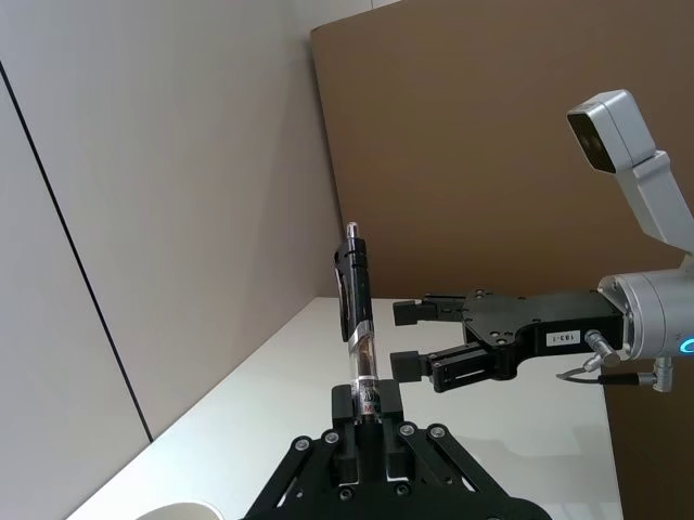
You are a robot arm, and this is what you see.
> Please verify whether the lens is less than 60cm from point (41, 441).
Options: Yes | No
Yes
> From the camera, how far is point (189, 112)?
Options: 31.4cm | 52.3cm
52.3cm
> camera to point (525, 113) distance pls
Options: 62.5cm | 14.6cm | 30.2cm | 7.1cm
62.5cm
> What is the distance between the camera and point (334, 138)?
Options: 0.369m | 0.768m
0.768m
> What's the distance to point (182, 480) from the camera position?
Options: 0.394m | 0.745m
0.394m
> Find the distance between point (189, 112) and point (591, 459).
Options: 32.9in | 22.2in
22.2in
